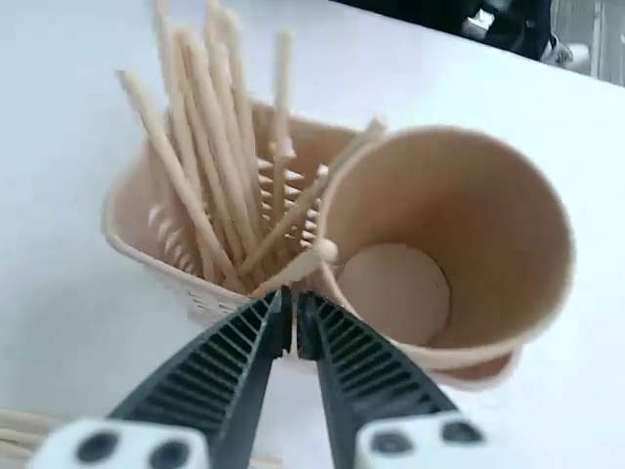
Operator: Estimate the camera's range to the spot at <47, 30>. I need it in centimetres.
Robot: ~37.7 cm.
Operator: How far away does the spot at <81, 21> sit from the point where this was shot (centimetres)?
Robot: ~38.2 cm.
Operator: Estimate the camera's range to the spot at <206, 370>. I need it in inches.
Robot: ~3.7 in.
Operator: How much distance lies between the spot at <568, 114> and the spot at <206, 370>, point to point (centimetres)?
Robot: ~39.5 cm.
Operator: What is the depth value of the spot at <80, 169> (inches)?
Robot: ~13.1 in.
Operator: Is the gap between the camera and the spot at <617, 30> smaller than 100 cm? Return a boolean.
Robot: False
